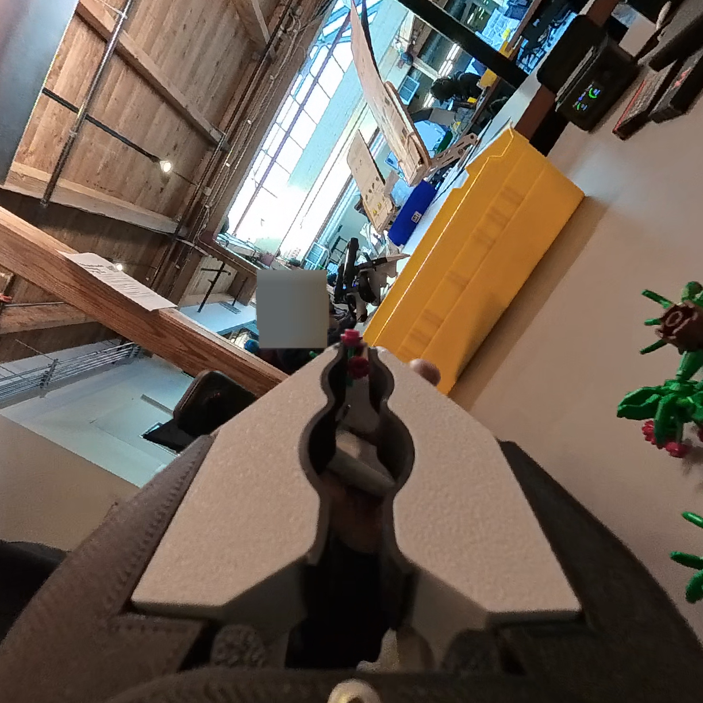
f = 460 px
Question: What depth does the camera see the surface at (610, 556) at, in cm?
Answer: 6.8

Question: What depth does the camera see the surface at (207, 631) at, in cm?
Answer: 5.9

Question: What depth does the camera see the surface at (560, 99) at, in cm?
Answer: 58.1

